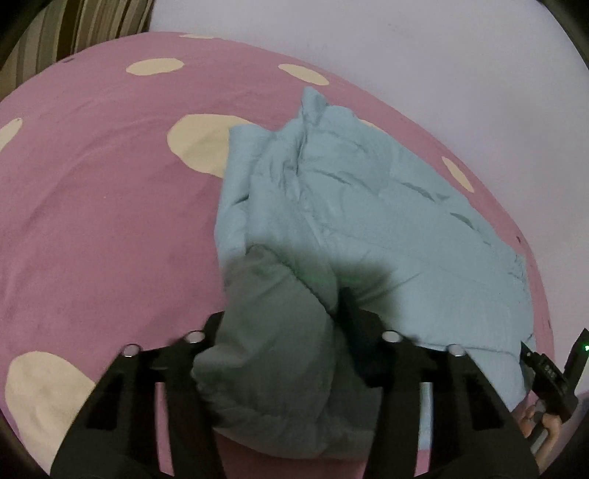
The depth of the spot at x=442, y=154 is 41.1 cm.
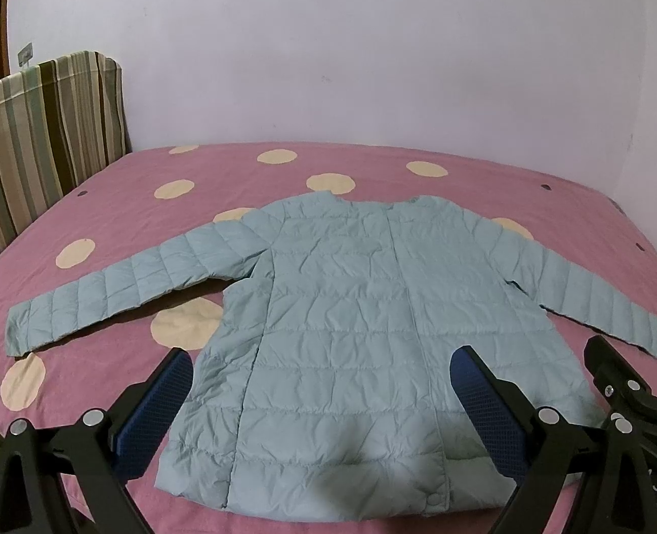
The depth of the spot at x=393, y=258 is 43.8 cm.
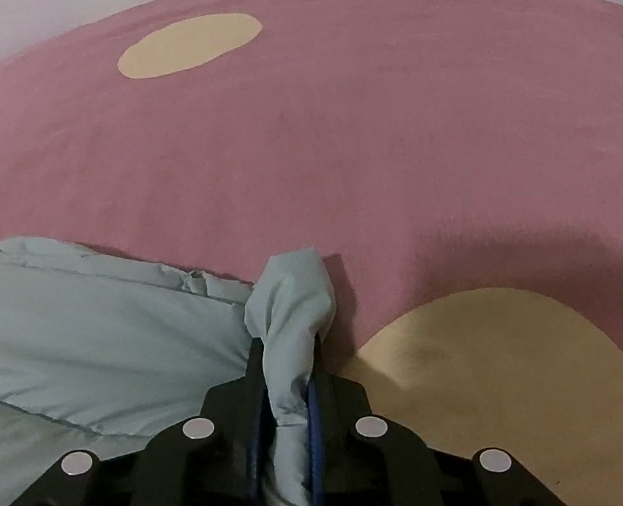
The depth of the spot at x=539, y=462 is 8.4 cm.
